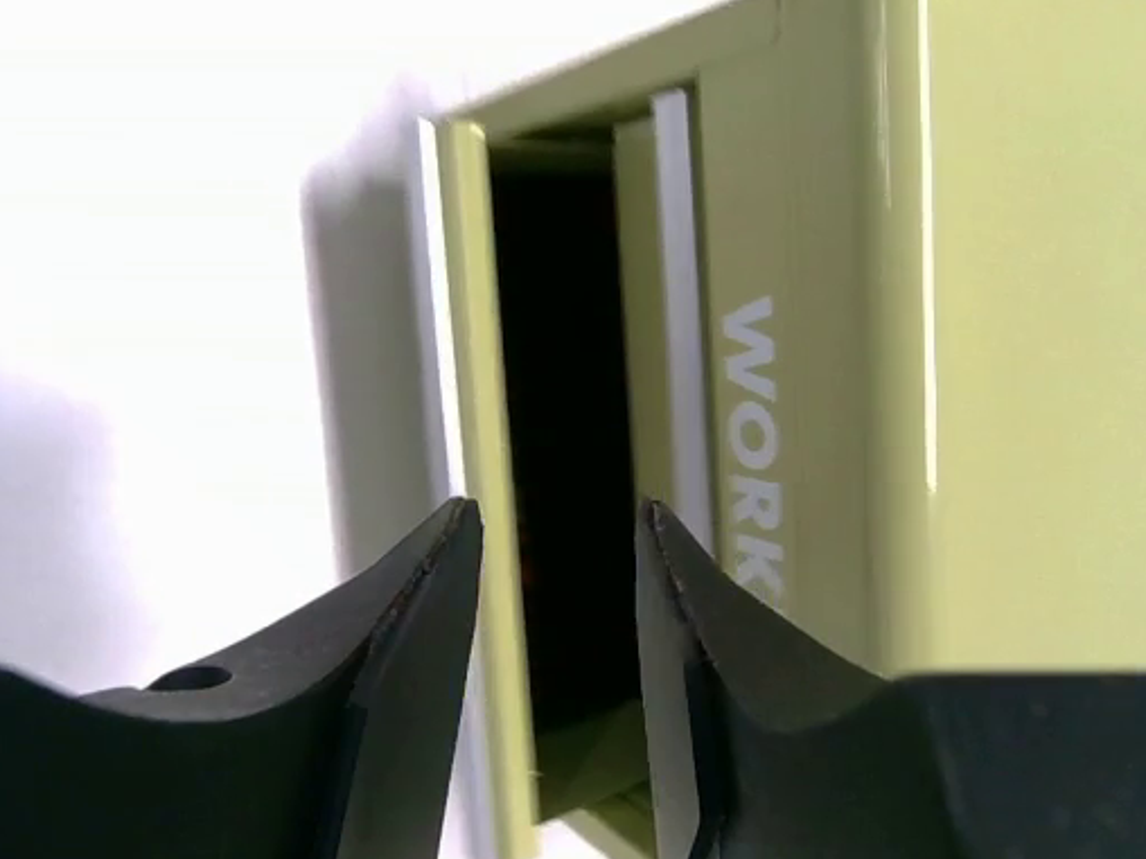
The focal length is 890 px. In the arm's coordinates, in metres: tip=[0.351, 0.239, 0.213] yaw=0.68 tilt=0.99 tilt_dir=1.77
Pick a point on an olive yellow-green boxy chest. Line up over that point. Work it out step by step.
Olive yellow-green boxy chest: at (822, 264)
Going straight down, the gripper lands at: (250, 444)
Error right in the image ≈ 0.078 m
Error up in the image ≈ 0.050 m
Image right, in the arm's axes = (cos(yaw), sin(yaw)) = (cos(0.68), sin(0.68)) = (0.778, 0.629)
Image up, in the arm's axes = (-sin(yaw), cos(yaw)) = (-0.629, 0.778)
Move = error right × image right + error up × image up = 0.078 × (0.778, 0.629) + 0.050 × (-0.629, 0.778) = (0.029, 0.088) m
New position = tip + move = (0.351, 0.239) + (0.029, 0.088) = (0.380, 0.327) m
Distance to move = √(0.029² + 0.088²) = 0.093 m
Lined up before the move (within 0.02 m)? 0.093 ≥ 0.02, so no
